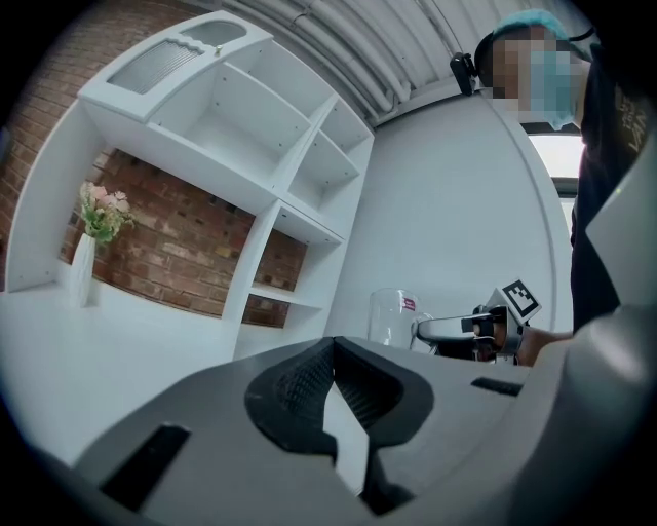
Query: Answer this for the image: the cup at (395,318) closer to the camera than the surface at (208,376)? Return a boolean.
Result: False
